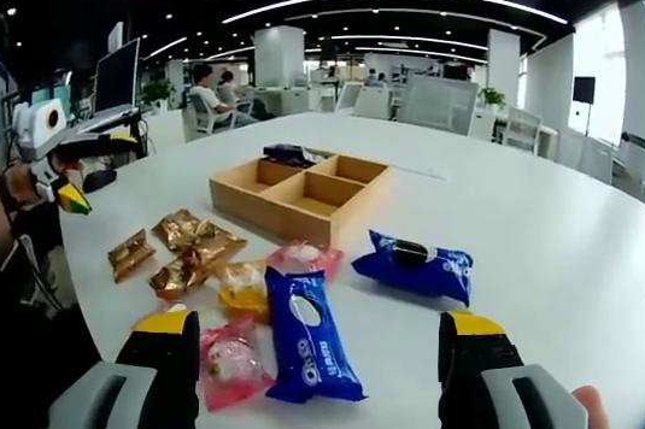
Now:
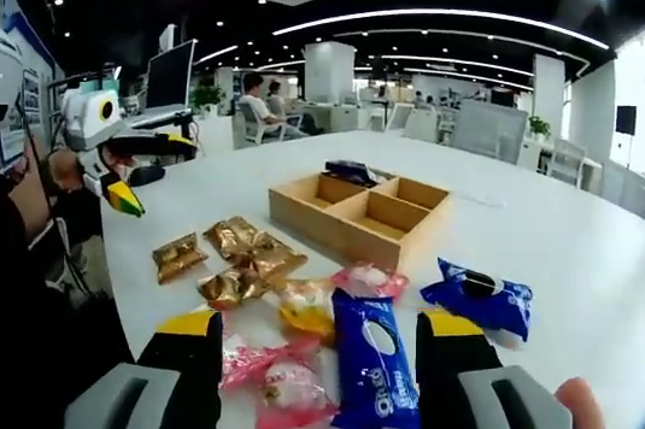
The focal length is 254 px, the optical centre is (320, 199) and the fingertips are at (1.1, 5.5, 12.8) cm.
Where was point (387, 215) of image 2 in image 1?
[324, 193]
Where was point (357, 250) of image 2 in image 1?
[292, 229]
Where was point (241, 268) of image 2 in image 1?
[185, 257]
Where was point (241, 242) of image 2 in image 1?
[185, 233]
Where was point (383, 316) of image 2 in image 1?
[310, 290]
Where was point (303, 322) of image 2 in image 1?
[239, 302]
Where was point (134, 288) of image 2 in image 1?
[93, 290]
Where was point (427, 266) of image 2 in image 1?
[361, 240]
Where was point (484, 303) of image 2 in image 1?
[417, 271]
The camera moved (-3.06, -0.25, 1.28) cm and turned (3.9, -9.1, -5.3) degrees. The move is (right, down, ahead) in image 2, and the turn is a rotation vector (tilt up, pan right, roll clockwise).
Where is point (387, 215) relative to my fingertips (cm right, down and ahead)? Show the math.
Same point in image 1: (324, 193)
Lens distortion: too large to triangulate
Estimated depth ≈ 34.3 cm
Right of the camera ≈ 9.4 cm
Down from the camera ≈ 2.2 cm
Offset = (right, down, depth) - fingertips = (9.4, 2.2, 34.3) - (1.1, 5.5, 12.8) = (8.3, -3.3, 21.5) cm
Between the fingers? no
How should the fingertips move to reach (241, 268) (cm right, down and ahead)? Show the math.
Same point in image 1: (185, 257)
Lens distortion: too large to triangulate
Estimated depth ≈ 23.7 cm
Right of the camera ≈ -7.8 cm
Down from the camera ≈ 6.8 cm
Offset = (right, down, depth) - fingertips = (-7.8, 6.8, 23.7) - (1.1, 5.5, 12.8) = (-8.9, 1.3, 10.9) cm
Between the fingers? no
